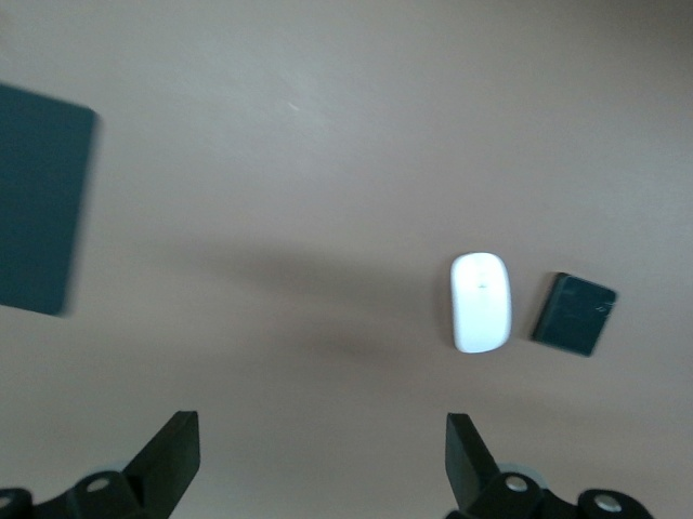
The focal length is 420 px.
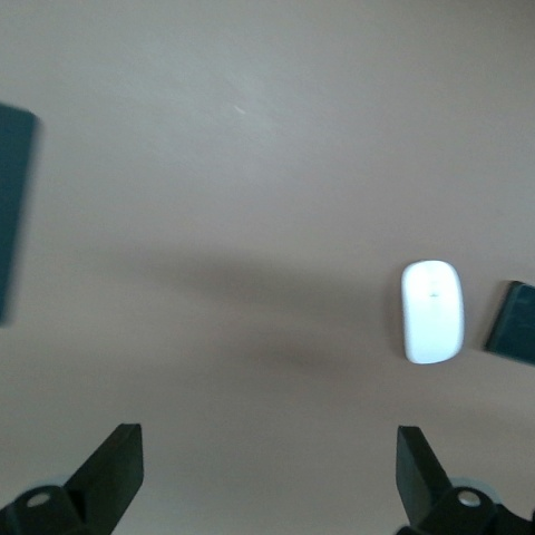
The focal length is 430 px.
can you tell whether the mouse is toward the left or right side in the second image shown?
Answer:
right
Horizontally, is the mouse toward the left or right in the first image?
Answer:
right
